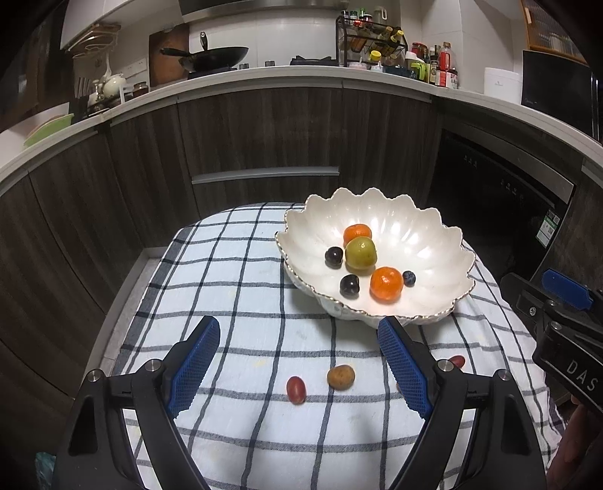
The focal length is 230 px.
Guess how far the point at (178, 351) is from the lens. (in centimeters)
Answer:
7.7
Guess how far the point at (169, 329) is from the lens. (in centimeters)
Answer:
25.8
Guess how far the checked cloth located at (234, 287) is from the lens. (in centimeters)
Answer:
31.9
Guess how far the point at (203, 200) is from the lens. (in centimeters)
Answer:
89.3
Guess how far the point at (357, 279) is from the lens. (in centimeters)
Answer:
29.3
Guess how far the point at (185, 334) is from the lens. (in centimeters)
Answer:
25.5
